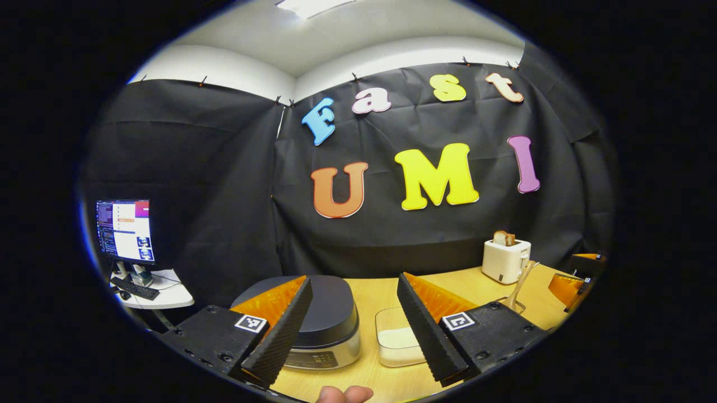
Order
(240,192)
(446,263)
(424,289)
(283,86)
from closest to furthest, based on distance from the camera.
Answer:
(424,289) → (446,263) → (240,192) → (283,86)

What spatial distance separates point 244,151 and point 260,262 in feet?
2.394

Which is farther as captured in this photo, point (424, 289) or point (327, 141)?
point (327, 141)

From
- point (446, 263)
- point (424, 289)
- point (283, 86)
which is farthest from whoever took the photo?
point (283, 86)

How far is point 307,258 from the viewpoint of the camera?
88.0 cm

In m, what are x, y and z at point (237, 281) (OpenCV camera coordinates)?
(-0.637, 0.480, 0.726)

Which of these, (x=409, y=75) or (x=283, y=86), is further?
(x=283, y=86)

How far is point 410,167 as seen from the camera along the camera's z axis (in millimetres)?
715

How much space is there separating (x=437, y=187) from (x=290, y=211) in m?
0.730

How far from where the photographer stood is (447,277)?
1.994ft

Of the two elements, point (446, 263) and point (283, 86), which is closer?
point (446, 263)

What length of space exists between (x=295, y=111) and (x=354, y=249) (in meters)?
1.059

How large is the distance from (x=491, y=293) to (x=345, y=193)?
0.761m

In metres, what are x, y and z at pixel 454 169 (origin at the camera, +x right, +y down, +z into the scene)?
(0.403, -0.158, 0.636)

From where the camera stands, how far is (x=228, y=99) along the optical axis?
0.705m

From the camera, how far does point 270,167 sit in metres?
1.004

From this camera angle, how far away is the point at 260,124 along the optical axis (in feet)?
3.080

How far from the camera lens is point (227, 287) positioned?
0.675 m

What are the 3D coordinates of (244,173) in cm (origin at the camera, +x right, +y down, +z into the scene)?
(-63.0, -19.3, 86.9)

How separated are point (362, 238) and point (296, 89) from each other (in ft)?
5.758

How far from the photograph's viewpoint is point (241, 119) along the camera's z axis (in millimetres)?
822

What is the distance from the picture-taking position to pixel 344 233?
79.9cm

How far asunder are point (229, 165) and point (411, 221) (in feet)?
3.236
